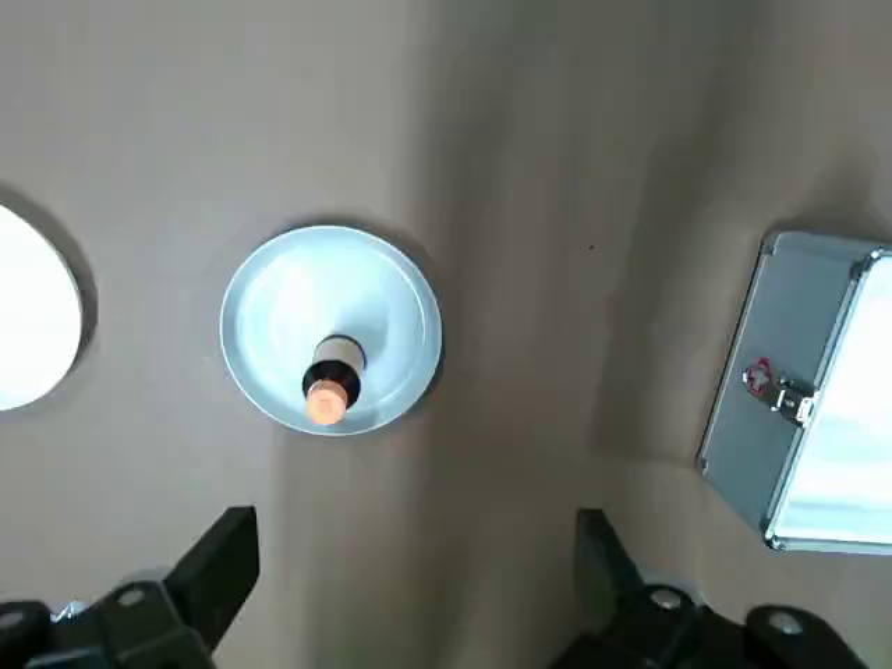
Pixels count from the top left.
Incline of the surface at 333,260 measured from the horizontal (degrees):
5°
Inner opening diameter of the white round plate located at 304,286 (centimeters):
17 cm
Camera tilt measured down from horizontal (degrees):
72°
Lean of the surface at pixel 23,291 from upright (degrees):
84°
